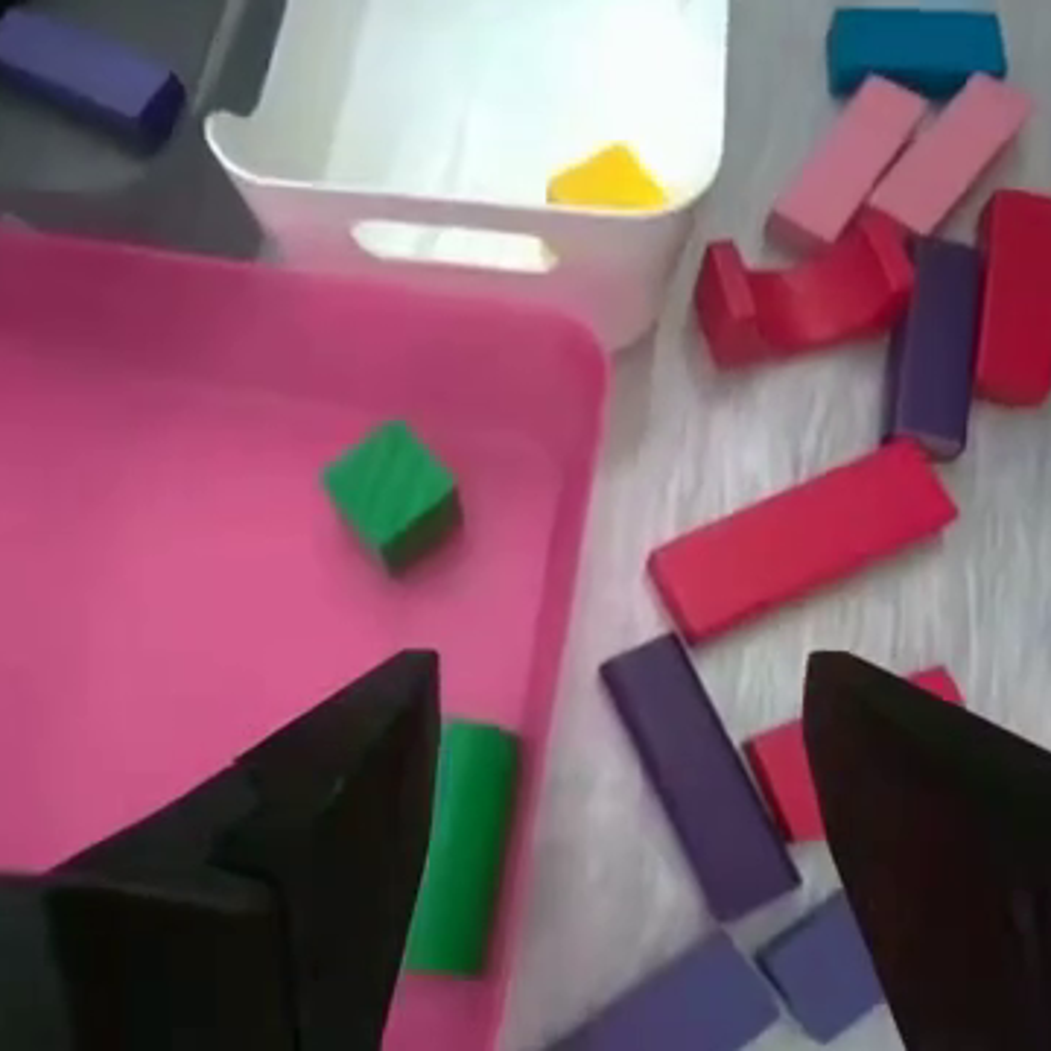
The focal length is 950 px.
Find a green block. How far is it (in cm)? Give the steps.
Location: (392, 491)
Edges: (356, 444), (436, 545)
Span in pixels = √((436 - 356)² + (545 - 444)²) = 129 px
Physical span ≈ 3.7 cm
Depth = focal length · physical span / span in pixels = 950 · 3.7 / 129 = 27.2 cm
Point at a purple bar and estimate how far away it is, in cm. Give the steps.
Location: (742, 865)
Edges: (632, 649), (759, 902)
Span in pixels = √((759 - 632)² + (902 - 649)²) = 283 px
Physical span ≈ 7.4 cm
Depth = focal length · physical span / span in pixels = 950 · 7.4 / 283 = 24.8 cm
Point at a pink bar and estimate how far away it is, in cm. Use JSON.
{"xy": [970, 132], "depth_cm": 33.1}
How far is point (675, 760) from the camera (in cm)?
25.8
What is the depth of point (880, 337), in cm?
31.9
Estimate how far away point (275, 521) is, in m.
0.297
